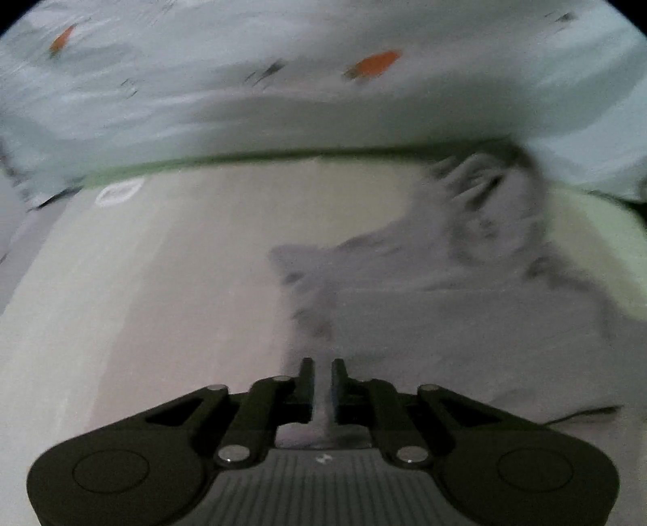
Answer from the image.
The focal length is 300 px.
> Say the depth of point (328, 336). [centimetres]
20.8cm
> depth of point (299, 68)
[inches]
10.9in
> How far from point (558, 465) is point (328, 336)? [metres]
0.171m
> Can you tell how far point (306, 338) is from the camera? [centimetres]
21.2cm
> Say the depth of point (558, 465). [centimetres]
4.5cm
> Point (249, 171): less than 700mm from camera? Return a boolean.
True
